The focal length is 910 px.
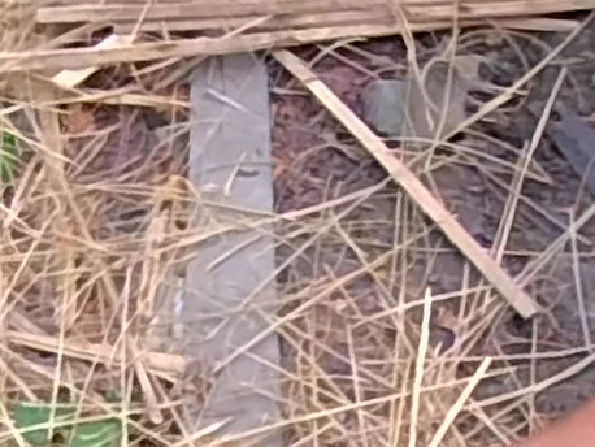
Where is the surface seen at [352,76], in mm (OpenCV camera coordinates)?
(65, -177, 1113)

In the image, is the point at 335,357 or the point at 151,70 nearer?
the point at 335,357

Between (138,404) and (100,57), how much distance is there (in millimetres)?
419

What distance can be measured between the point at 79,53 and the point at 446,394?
1.818ft

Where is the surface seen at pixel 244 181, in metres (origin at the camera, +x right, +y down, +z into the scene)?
(-0.060, -0.047, 1.021)

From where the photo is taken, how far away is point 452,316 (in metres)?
0.90

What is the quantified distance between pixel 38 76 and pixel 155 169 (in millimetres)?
168

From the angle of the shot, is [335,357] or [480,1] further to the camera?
[480,1]

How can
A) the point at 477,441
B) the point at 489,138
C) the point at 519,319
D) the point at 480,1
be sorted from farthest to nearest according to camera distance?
1. the point at 480,1
2. the point at 489,138
3. the point at 519,319
4. the point at 477,441

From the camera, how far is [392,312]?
0.89m

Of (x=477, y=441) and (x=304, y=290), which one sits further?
(x=304, y=290)

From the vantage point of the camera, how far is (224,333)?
2.938 ft

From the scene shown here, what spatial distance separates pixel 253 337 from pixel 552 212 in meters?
0.35

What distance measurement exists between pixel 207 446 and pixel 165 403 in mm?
59

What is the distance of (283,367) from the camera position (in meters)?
0.87

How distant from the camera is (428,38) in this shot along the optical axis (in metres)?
1.16

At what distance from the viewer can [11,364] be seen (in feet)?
2.85

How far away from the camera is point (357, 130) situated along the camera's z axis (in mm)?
1040

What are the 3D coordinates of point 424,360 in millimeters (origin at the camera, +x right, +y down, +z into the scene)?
(120, 131, 872)

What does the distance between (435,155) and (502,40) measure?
0.24 metres

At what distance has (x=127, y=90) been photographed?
41.72 inches

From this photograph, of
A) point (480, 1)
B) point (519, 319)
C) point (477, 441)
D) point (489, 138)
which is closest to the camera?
point (477, 441)

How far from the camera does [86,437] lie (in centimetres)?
81.3
